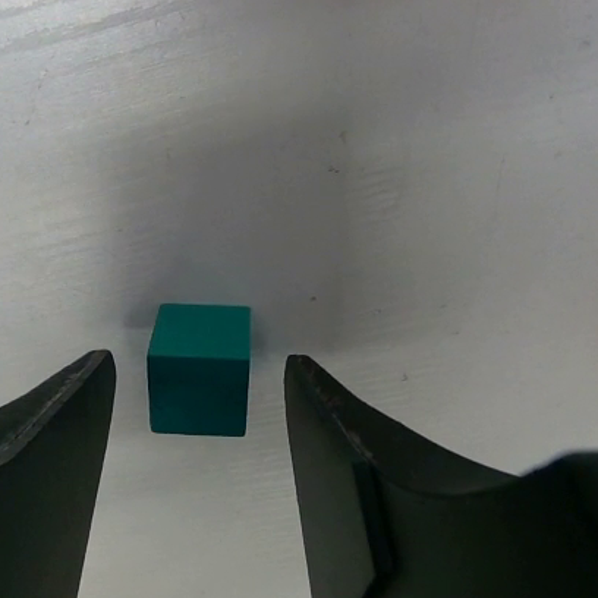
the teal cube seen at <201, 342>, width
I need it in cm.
2.5cm
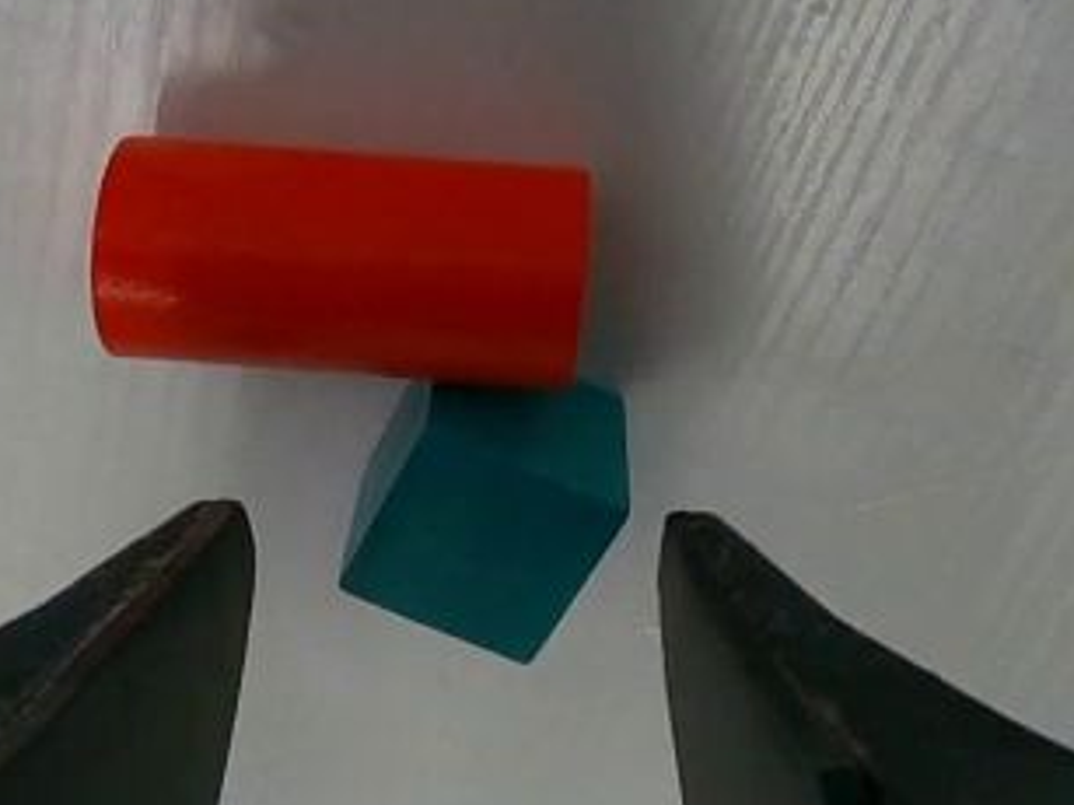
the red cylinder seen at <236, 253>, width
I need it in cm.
2.2cm
